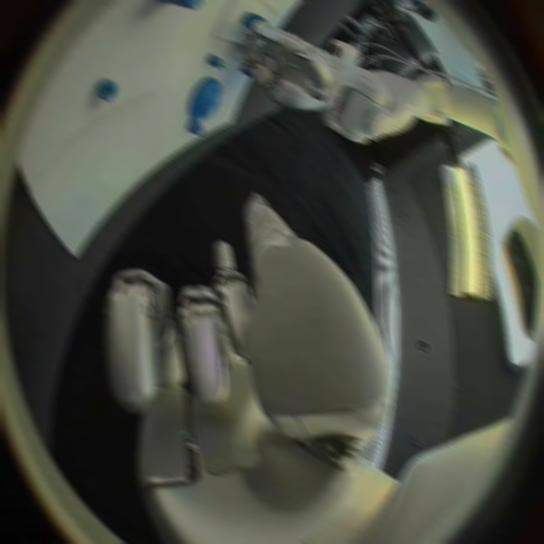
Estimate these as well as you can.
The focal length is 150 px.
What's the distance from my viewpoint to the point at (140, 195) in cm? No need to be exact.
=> 19
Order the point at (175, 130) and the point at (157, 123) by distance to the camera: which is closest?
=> point at (157, 123)
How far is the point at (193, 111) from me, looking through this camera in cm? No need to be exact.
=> 16
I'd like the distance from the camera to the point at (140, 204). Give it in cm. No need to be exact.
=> 21
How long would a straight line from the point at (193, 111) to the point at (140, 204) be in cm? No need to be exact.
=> 16
